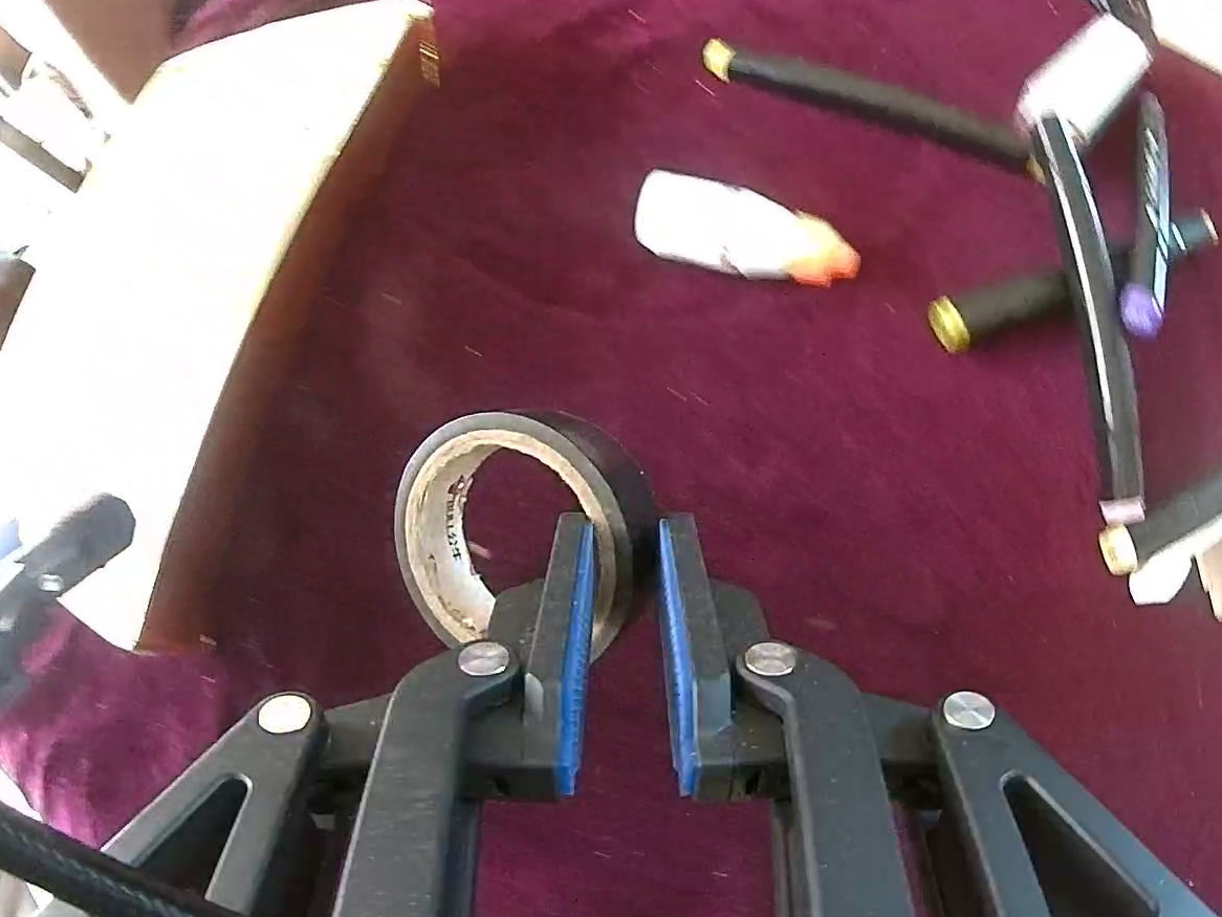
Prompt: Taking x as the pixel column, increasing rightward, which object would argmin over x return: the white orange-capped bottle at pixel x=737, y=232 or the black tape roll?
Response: The black tape roll

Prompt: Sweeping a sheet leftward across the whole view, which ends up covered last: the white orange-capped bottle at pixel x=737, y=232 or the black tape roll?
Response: The black tape roll

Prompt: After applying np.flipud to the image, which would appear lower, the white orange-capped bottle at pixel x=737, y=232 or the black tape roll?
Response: The white orange-capped bottle

